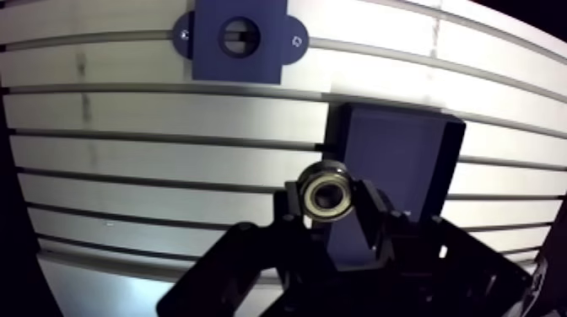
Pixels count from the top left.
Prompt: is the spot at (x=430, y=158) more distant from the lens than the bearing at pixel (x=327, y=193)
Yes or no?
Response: Yes.

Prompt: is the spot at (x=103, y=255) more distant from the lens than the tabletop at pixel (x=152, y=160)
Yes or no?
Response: Yes.

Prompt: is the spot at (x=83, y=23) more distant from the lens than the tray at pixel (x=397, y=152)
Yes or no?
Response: No.

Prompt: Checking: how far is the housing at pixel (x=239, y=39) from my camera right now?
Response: 27.4 centimetres.

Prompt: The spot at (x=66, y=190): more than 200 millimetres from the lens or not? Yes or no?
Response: Yes.

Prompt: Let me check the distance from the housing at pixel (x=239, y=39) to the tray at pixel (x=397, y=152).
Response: 19.0 centimetres.

